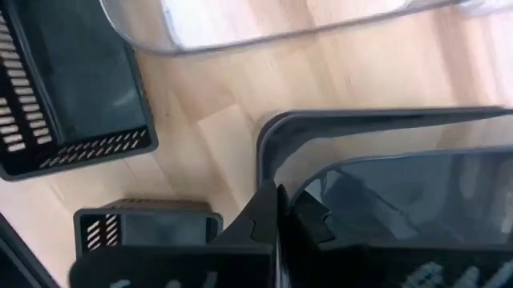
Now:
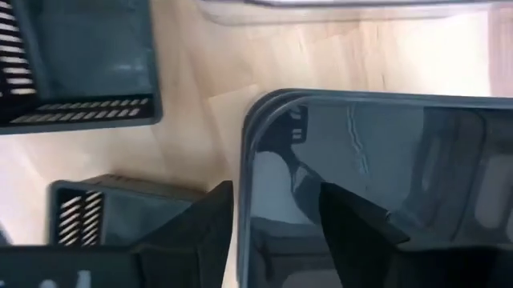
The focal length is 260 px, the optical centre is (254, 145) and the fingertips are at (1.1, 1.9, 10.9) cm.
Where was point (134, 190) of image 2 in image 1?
[145, 208]
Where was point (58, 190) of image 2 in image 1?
[80, 217]
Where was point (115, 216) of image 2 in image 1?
[133, 233]
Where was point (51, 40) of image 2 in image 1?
[60, 94]
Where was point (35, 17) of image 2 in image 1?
[46, 78]
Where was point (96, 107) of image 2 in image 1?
[104, 144]
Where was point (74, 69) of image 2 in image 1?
[81, 115]
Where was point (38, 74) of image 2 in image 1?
[53, 123]
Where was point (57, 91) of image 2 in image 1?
[70, 135]
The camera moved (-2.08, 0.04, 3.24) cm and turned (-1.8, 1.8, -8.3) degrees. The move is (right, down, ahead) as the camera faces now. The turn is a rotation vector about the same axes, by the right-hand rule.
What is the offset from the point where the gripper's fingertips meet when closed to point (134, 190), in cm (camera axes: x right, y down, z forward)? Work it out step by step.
Same point in image 1: (145, 208)
Lens distortion: small
Corrected for the turn = (145, 208) rotated by (1.8, -1.8, 8.3) degrees = (129, 183)
Disparity in y = 183 - 190 = -7 px, too small to triangulate
Estimated depth ~ 19.0 cm
Right of the camera = (x - centre x) * depth / focal length = (134 - 254) * 19.0 / 260 = -8.8 cm
Down from the camera = (y - centre y) * depth / focal length = (190 - 145) * 19.0 / 260 = 3.3 cm
Offset = (right, down, depth) - fingertips = (-8.8, 3.3, 19.0) - (1.1, 1.9, 10.9) = (-9.9, 1.4, 8.1) cm
Is that point where the fingertips would close? no
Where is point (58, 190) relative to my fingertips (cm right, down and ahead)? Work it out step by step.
Same point in image 1: (80, 217)
Lens distortion: small
Corrected for the turn = (80, 217) rotated by (1.8, -1.8, 8.3) degrees = (61, 183)
Disparity in y = 183 - 190 = -7 px, too small to triangulate
Estimated depth ~ 16.0 cm
Right of the camera = (x - centre x) * depth / focal length = (58 - 254) * 16.0 / 260 = -12.1 cm
Down from the camera = (y - centre y) * depth / focal length = (190 - 145) * 16.0 / 260 = 2.8 cm
Offset = (right, down, depth) - fingertips = (-12.1, 2.8, 16.0) - (1.1, 1.9, 10.9) = (-13.2, 0.9, 5.1) cm
Is that point where the fingertips would close? no
